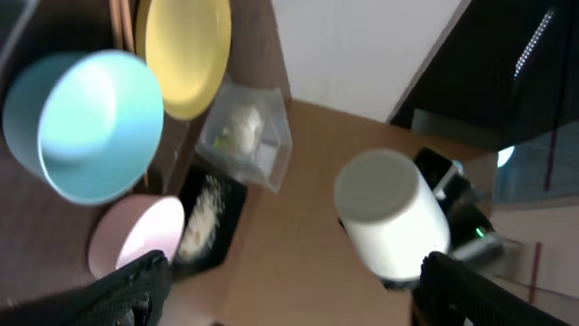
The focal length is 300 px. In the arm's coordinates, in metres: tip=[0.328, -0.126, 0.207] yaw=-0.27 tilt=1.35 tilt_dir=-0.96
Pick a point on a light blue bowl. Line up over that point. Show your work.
Light blue bowl: pixel (83, 121)
Where the gripper would land: left of the picture
Offset right in the picture: about 0.074 m
Offset up in the picture: about -0.114 m
Picture right, in the arm's axes = (cos(yaw), sin(yaw)) = (cos(-0.27), sin(-0.27)) = (0.964, -0.267)
Picture up, in the arm's axes = (-sin(yaw), cos(yaw)) = (0.267, 0.964)
Move = offset right * picture right + offset up * picture up = 0.074 * (0.964, -0.267) + (-0.114) * (0.267, 0.964) = (0.041, -0.130) m
New position = tip + move = (0.328, -0.126) + (0.041, -0.130) = (0.369, -0.256) m
Length of the move = sqrt(0.041^2 + (-0.130)^2) = 0.136 m
Lined up to begin with (within 0.02 m)? 0.136 >= 0.02, so no
